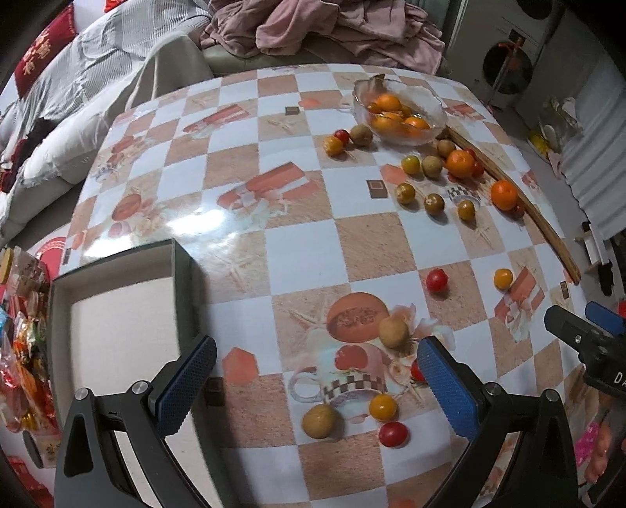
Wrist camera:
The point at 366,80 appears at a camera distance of 25.0 centimetres.
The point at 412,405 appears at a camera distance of 16.6 centimetres.
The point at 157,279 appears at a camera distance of 19.8 centimetres.
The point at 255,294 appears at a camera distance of 19.8 centimetres.
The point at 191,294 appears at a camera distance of 19.0 centimetres.
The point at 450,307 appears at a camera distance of 19.6 centimetres.
